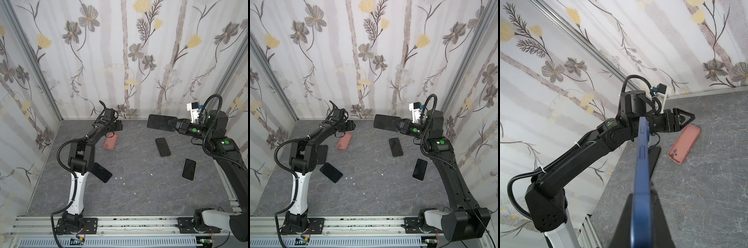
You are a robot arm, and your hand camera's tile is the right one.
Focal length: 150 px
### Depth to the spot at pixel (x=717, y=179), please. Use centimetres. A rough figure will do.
40

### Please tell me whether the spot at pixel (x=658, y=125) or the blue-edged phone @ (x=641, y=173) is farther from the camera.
spot at pixel (x=658, y=125)

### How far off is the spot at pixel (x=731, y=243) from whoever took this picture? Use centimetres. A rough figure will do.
32

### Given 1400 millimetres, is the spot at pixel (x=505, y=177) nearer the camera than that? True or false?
true

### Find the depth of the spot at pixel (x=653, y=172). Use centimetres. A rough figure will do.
62

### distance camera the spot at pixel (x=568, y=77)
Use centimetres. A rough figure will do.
79

